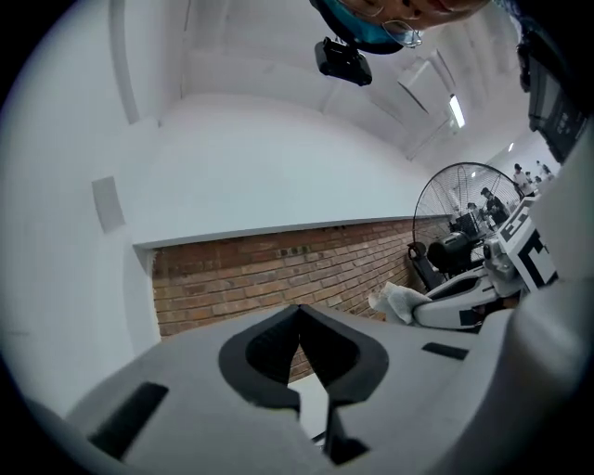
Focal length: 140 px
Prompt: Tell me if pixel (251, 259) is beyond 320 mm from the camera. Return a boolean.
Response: True

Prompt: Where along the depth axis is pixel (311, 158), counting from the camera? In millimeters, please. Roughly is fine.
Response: 1006 mm

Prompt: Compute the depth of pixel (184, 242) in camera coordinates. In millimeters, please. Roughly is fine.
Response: 559 mm

